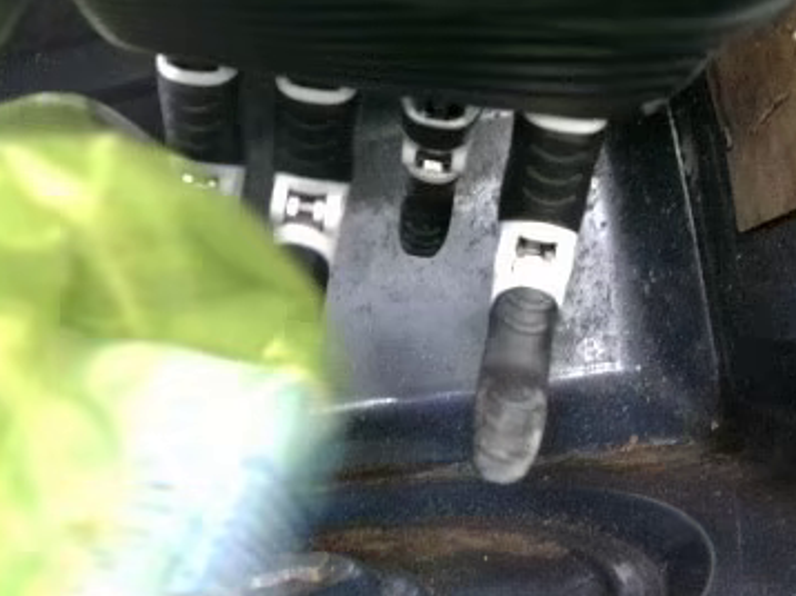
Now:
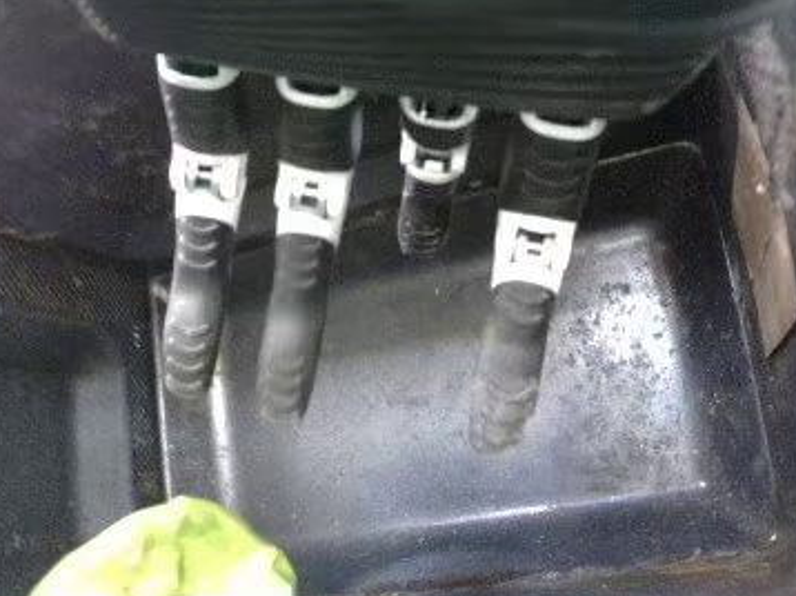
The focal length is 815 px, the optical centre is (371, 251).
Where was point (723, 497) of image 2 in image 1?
[657, 381]
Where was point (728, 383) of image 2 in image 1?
[668, 260]
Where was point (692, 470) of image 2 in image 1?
[623, 352]
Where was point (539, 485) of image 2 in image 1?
[457, 367]
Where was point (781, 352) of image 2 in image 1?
[777, 226]
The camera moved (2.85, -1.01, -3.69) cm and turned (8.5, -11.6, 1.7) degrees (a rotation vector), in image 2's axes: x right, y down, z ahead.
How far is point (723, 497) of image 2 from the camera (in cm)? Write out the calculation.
Same point in image 1: (657, 381)
Lens distortion: too large to triangulate
Estimated depth ≈ 30.2 cm
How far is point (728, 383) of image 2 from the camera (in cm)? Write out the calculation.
Same point in image 1: (668, 260)
Lens distortion: too large to triangulate
Estimated depth ≈ 30.6 cm
